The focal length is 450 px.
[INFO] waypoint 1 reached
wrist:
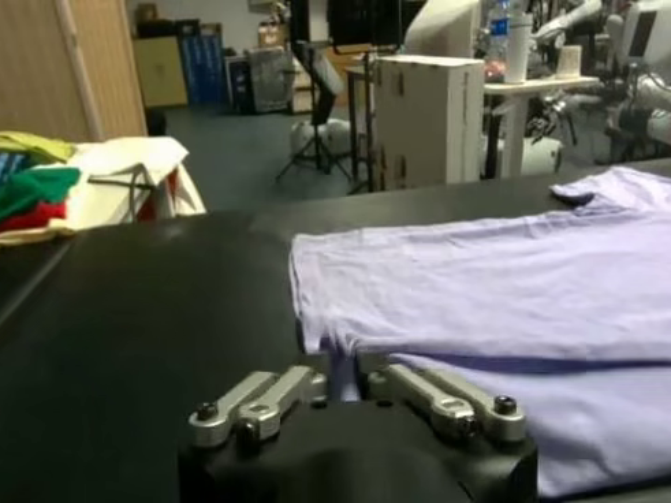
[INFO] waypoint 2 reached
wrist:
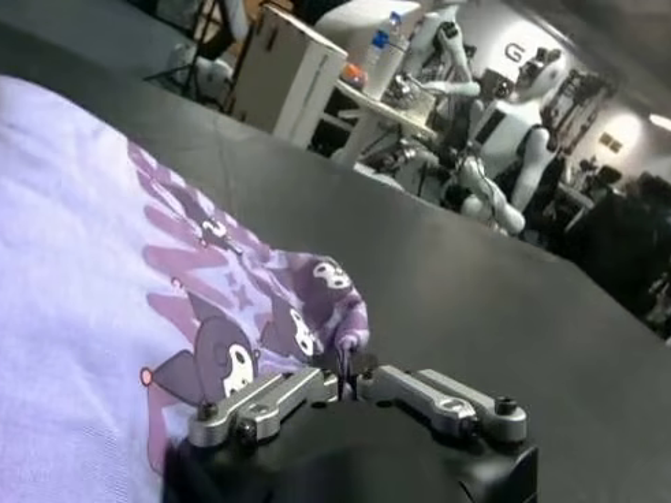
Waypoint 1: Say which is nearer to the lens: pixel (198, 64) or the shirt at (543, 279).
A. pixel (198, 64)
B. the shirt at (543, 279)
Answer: B
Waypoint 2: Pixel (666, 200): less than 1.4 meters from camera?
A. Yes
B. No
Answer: B
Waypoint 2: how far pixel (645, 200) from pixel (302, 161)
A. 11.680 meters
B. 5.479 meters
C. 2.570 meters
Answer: C
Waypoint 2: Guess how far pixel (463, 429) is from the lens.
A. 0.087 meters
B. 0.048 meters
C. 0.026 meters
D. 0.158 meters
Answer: D
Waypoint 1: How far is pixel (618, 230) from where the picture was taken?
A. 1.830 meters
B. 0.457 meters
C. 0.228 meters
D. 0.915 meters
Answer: B
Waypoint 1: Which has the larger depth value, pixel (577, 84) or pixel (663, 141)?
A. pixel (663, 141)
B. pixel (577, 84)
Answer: A
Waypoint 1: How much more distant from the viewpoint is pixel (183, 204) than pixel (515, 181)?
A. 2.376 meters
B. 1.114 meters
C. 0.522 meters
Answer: C
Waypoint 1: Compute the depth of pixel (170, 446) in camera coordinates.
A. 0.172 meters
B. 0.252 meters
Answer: B
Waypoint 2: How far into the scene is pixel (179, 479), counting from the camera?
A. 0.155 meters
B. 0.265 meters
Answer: A
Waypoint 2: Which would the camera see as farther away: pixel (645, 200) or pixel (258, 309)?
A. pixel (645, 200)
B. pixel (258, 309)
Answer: A
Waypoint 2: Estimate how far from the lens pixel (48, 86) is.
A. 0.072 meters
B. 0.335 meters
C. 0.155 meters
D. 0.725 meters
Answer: B
